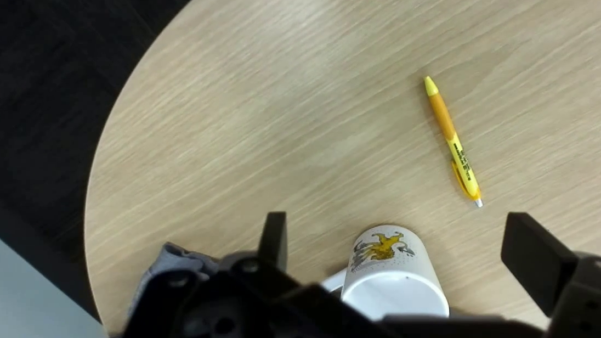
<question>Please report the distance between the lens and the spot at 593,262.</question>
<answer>11.3 cm</answer>
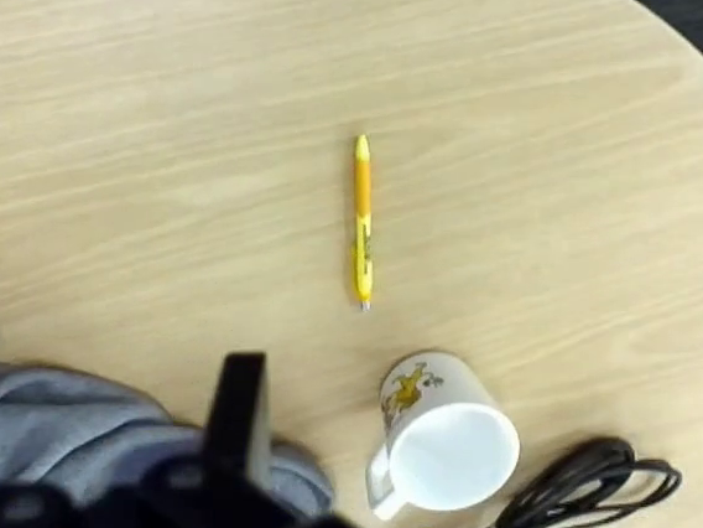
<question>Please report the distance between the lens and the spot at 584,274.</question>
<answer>70.6 cm</answer>
